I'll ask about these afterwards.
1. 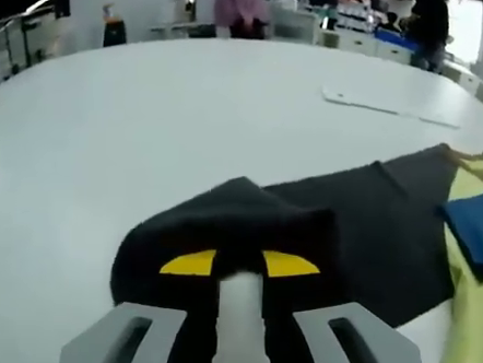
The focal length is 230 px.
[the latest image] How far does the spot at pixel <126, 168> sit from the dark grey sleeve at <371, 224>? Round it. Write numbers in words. Nine inches
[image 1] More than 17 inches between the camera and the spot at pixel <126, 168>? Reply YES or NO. NO
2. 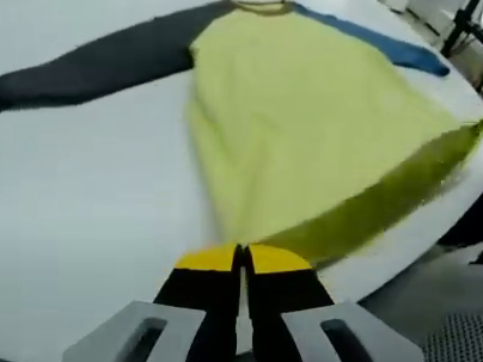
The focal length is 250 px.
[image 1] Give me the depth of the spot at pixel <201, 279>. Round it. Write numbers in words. Four inches
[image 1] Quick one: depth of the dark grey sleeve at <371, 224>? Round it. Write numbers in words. Six inches
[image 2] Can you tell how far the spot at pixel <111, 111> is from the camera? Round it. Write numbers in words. Eight inches
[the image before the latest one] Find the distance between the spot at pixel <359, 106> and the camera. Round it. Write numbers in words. Twelve inches
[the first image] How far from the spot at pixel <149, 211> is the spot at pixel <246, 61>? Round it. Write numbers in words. Eighteen inches
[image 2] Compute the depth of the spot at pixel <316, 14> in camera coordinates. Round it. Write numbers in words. Fifteen inches
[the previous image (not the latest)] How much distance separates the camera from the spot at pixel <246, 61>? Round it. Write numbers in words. Twenty inches
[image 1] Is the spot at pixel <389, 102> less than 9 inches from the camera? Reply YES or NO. NO
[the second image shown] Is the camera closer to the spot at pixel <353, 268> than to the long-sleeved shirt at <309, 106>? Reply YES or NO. YES
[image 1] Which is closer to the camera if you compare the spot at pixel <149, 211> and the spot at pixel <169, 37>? The spot at pixel <149, 211>
